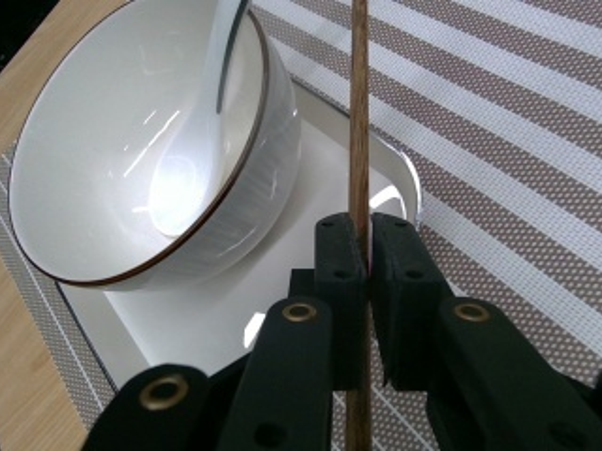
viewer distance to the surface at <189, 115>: 6.9 inches
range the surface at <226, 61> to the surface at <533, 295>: 5.3 inches
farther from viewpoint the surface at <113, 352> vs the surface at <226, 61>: The surface at <113, 352>
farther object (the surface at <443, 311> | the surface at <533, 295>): The surface at <533, 295>
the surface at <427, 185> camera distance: 6.5 inches
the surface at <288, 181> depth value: 5.8 inches
